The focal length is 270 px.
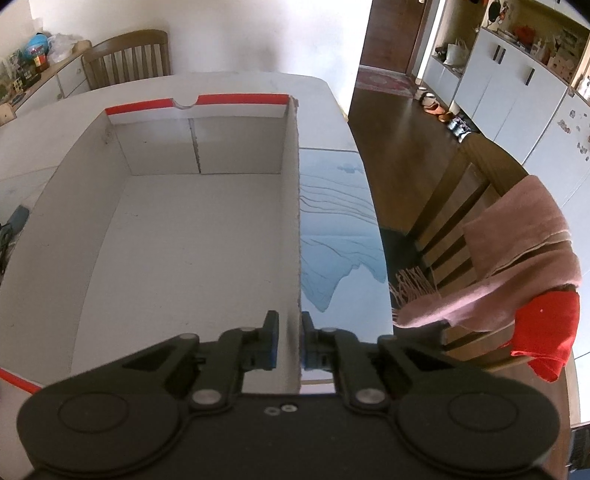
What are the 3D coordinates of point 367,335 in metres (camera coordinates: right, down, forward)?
(0.067, 0.087, 0.239)

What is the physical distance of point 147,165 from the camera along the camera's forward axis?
0.30m

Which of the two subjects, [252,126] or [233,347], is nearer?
[233,347]

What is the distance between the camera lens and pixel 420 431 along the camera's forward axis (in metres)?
0.04

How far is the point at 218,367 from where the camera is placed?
6.7cm

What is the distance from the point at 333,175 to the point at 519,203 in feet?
1.18

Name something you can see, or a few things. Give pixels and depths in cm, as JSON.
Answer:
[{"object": "open red-and-white box", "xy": [184, 221], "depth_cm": 28.2}]

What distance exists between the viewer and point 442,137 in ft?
6.12

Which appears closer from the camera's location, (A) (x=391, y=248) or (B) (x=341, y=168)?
(B) (x=341, y=168)

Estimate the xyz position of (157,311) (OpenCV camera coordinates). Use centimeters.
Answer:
(-12.4, 6.3, 22.3)

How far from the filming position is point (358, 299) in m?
0.26

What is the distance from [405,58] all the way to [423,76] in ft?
0.94

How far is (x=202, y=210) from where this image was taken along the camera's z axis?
0.960ft

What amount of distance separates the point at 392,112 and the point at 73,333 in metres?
2.31

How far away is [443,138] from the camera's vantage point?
1.87m

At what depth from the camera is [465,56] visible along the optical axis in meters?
1.80

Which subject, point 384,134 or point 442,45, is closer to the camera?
point 384,134

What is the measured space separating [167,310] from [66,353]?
0.11 meters
